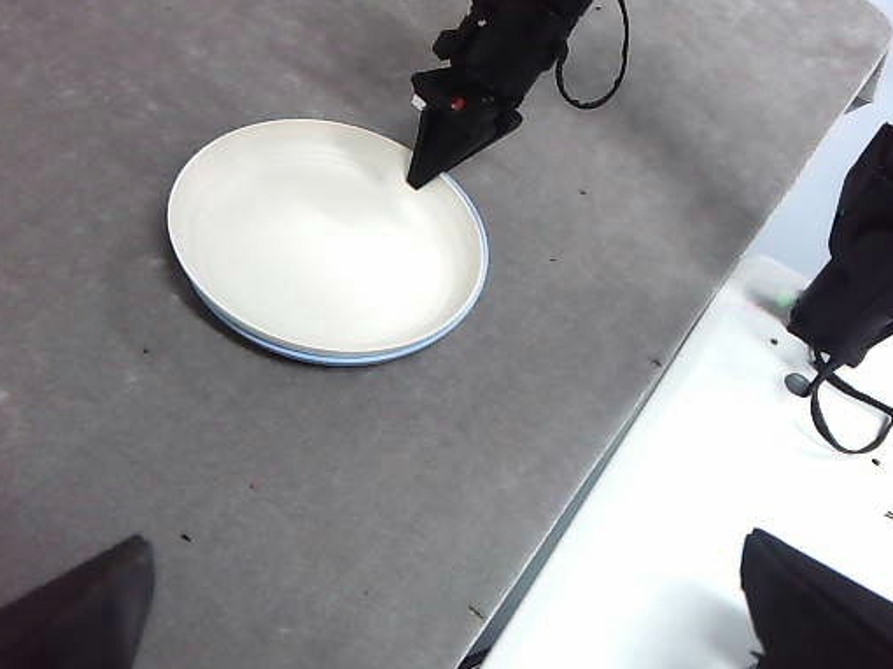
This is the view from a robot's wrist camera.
Which way to the stacked white plate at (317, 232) from the tool tip, left or right? left
The stacked white plate: how far in front of the fingers, along the direction the hand points (metres)? 0.437 m
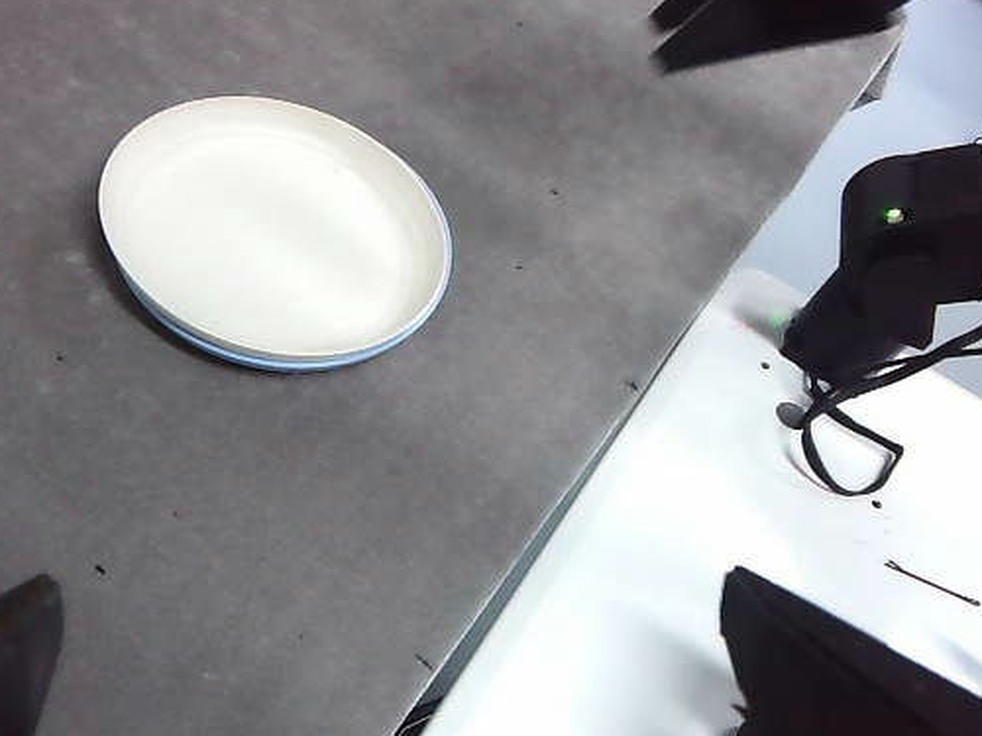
Which way to the white plate at (273, 226) from the tool tip, left or right? left
The white plate at (273, 226): how far in front of the fingers, along the direction the hand points (metres)? 0.442 m
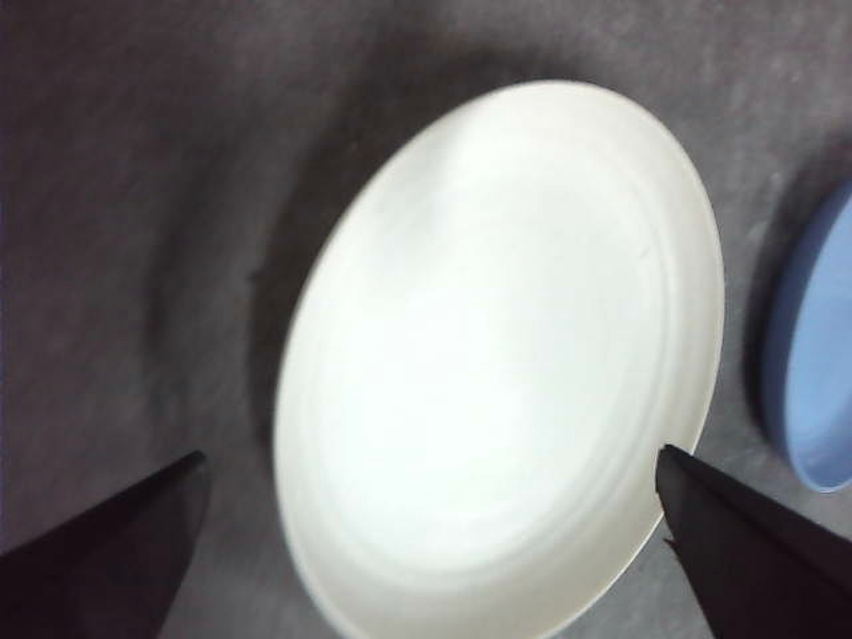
Which way to the white plate at (501, 361) from the tool tip, left or right? right
The white plate at (501, 361): how far in front of the fingers, along the direction the hand points (metres)? 0.108 m
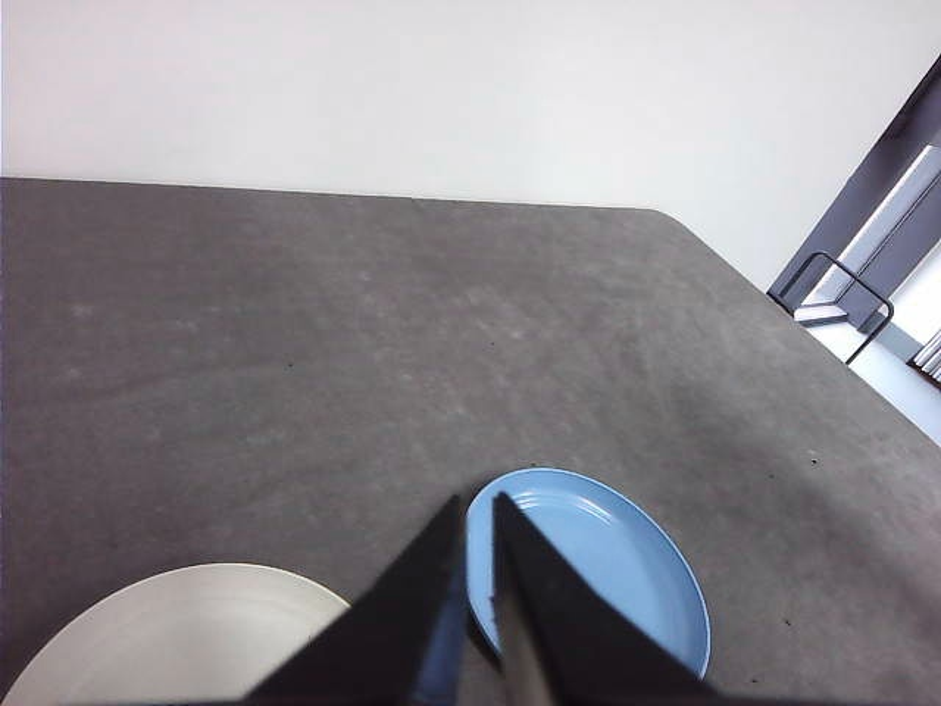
Which way to the blue plate at (603, 565) from the tool tip, left or right? right
The blue plate at (603, 565): how far in front of the fingers, along the direction the hand points (metres)? 0.337 m
